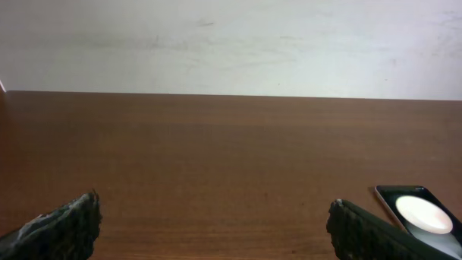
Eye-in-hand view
To point right at the phone, I need to shift 25.2 cm right and 16.4 cm down.
Measured along the approach axis, the fingertips are short of the phone by 15.2 cm.
